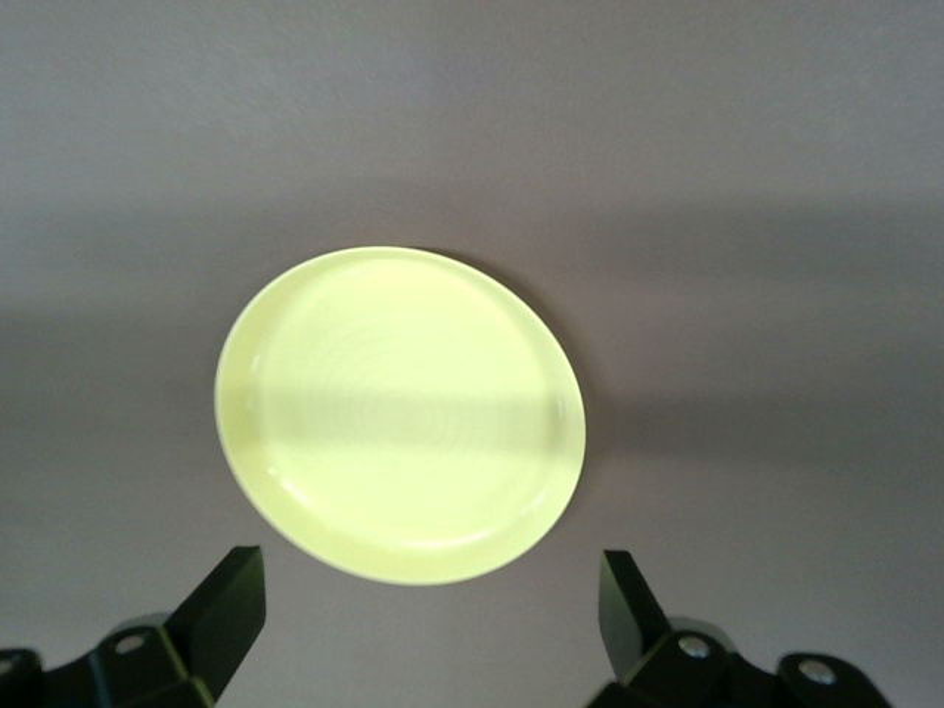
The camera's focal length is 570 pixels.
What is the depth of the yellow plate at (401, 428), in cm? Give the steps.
True size ≈ 18.5 cm
Opposite edges: (217, 415), (583, 415)
Size in the image = 583 - 217 = 366 px
Distance from the camera = focal length * true size / size in the image = 570 * 18.5 / 366 = 28.8 cm
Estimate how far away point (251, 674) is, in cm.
38.1
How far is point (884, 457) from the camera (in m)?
0.278
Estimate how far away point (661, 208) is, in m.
0.251
